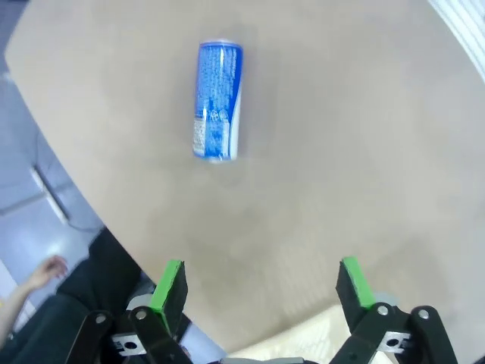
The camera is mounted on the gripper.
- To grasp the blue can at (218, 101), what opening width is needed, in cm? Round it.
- About 5 cm.
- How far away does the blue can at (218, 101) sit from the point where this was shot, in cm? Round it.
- It's roughly 29 cm from the lens.
